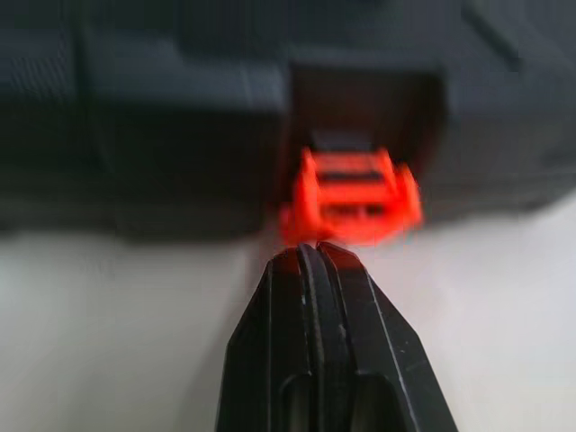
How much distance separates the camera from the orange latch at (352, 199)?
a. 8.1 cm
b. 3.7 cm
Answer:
a.
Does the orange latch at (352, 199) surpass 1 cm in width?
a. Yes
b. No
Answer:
a.
